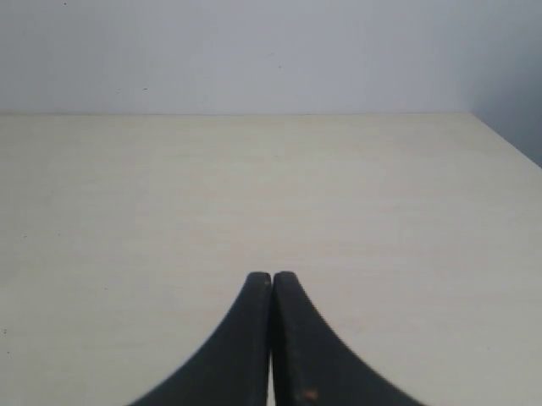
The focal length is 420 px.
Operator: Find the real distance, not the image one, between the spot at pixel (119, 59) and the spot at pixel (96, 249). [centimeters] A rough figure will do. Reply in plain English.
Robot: Close to 35 centimetres.
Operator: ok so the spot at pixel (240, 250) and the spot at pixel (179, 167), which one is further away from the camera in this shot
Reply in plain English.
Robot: That would be the spot at pixel (179, 167).
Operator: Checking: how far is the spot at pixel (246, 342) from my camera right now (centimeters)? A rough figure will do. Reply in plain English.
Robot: Somewhere near 8 centimetres.
